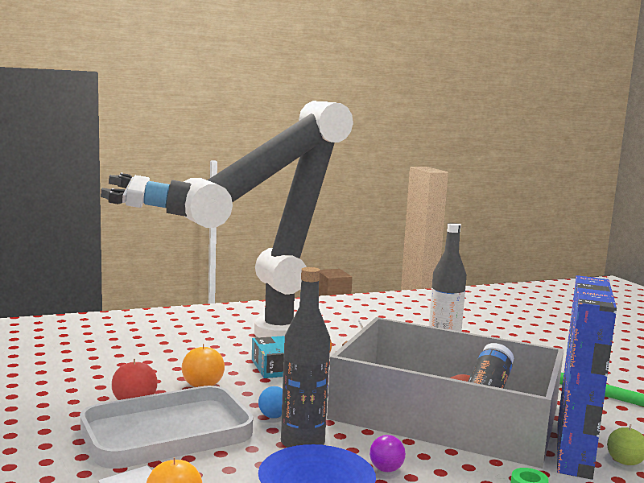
[INFO] nearer of the box at x=269, y=356 and the ball at x=387, y=453: ball
[INFO] the jar at x=493, y=366 ↔ the ball at x=387, y=453 distance (centimeters): 27
[INFO] camera-nearest of the point at x=447, y=298 and the jar at x=493, y=366: jar at x=493, y=366
[INFO] the point at x=63, y=295 rearward offset from the point at x=313, y=391 (centimeters): 114
[INFO] viewer distance to the point at x=256, y=399 (centimeters): 139
[INFO] depth of the point at x=163, y=457 (centimeters): 115
[INFO] range to the point at x=446, y=338 (centimeters): 147
[INFO] the point at x=256, y=399 → the box at x=269, y=356 length (centimeters): 12
